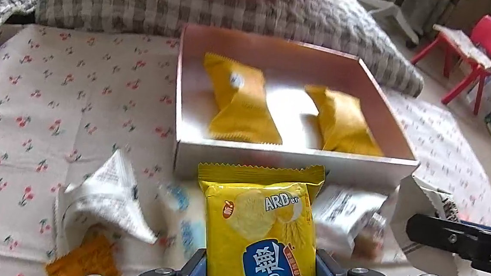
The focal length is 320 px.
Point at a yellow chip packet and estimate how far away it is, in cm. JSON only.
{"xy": [260, 224], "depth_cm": 14.4}
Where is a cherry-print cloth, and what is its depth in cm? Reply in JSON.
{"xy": [54, 100], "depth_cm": 28.1}
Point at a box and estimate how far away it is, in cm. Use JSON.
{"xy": [291, 65], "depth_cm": 41.2}
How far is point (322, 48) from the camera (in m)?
0.405
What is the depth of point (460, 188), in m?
0.403
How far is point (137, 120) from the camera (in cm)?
29.7
